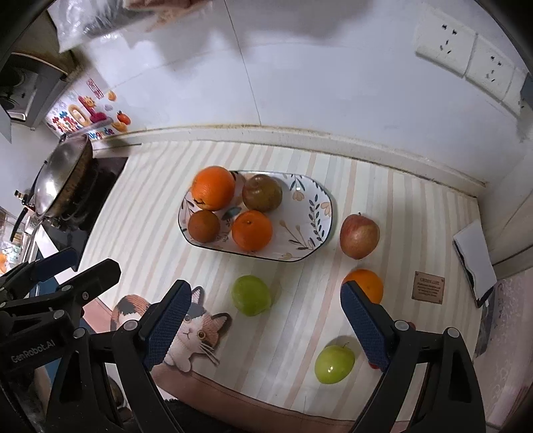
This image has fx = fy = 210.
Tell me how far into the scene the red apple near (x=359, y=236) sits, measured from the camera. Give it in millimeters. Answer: 260 millimeters
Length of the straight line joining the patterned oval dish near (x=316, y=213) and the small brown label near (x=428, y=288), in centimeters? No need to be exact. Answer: 24 centimeters
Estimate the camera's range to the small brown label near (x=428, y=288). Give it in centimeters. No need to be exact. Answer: 26 centimeters
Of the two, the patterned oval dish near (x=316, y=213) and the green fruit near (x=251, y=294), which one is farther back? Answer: the patterned oval dish
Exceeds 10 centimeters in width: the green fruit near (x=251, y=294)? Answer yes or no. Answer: no
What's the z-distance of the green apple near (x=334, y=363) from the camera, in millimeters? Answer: 214 millimeters
